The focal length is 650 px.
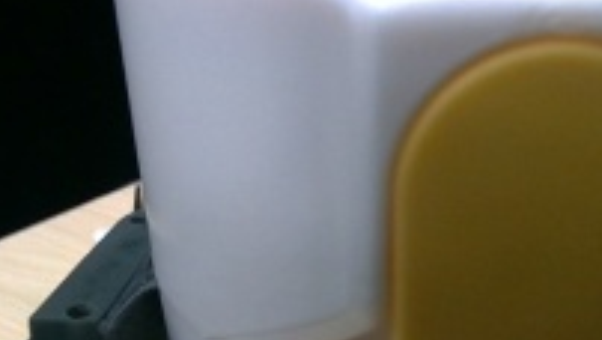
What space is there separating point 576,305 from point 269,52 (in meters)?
0.034

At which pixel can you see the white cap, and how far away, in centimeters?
[296,141], 5.1 centimeters

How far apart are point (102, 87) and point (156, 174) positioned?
155.7 cm

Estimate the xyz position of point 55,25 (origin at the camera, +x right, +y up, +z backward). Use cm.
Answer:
(-51.8, 30.5, -141.3)

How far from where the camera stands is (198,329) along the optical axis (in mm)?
67

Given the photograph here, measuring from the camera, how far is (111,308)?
72mm

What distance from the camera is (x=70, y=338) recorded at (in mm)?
69

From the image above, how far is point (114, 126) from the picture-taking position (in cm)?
158.9

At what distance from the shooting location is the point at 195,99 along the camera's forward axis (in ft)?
0.180

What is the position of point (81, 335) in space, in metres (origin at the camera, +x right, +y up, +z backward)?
(-0.023, -0.017, -0.069)

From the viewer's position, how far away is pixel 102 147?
157.2 centimetres

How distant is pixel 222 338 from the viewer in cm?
6.5

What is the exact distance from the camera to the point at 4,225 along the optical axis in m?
1.399

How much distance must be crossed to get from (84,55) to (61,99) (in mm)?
116

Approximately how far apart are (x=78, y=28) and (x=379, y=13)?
152.9cm
